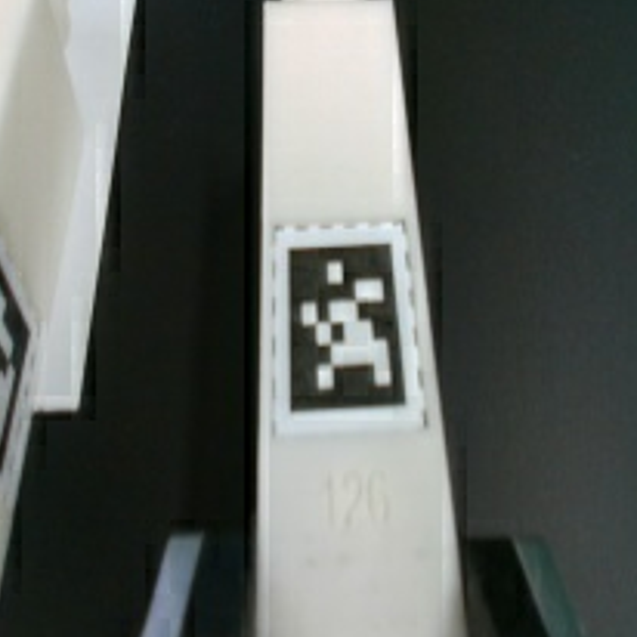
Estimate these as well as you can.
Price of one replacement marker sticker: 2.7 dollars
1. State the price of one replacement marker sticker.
One replacement marker sticker costs 2.7 dollars.
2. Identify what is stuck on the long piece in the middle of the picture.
A black and white square-patterned marker
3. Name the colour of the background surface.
Black
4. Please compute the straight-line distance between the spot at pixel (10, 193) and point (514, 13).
Somewhere around 15.0 cm.
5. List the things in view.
A long white piece with a black and white marker, part of another white piece with a marker at the left, a dark surface, and two gripper tips at the bottom edge.
